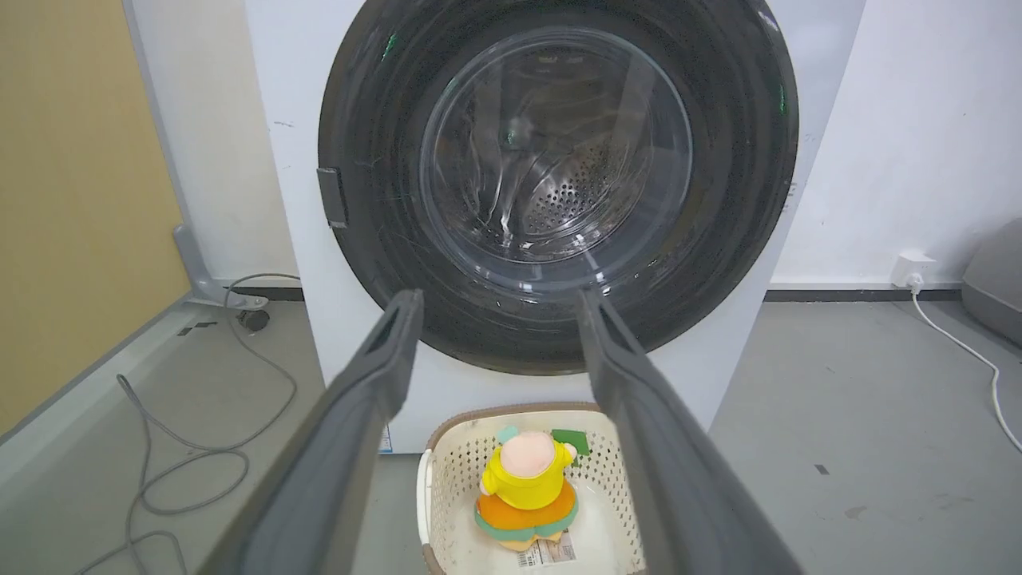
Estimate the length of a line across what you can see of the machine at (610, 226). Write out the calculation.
True size ≈ 60.3 cm
Edge pixels: (289, 226), (788, 226)
Apparent size = 788 - 289 = 499 px
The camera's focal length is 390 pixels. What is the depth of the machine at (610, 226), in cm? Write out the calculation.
Distance = focal length · true size / apparent size = 390 · 60.3 / 499 = 47.1 cm
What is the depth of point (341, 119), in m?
0.373
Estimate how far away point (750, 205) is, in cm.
42.7
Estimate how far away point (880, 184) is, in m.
0.998
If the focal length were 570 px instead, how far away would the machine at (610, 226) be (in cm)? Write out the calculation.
Distance = focal length · true size / apparent size = 570 · 60.3 / 499 = 68.9 cm
